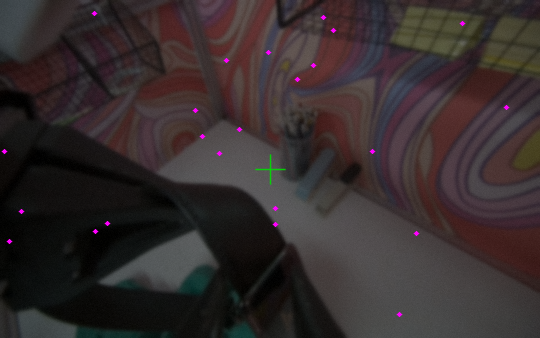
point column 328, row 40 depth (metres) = 0.38
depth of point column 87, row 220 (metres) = 0.07
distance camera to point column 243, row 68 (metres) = 0.57
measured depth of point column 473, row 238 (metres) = 0.41
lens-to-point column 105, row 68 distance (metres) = 0.43
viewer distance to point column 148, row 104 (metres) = 0.57
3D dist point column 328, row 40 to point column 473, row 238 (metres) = 0.50
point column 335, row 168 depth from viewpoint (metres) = 0.55
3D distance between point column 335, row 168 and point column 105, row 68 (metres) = 0.62
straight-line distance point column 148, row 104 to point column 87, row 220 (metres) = 0.60
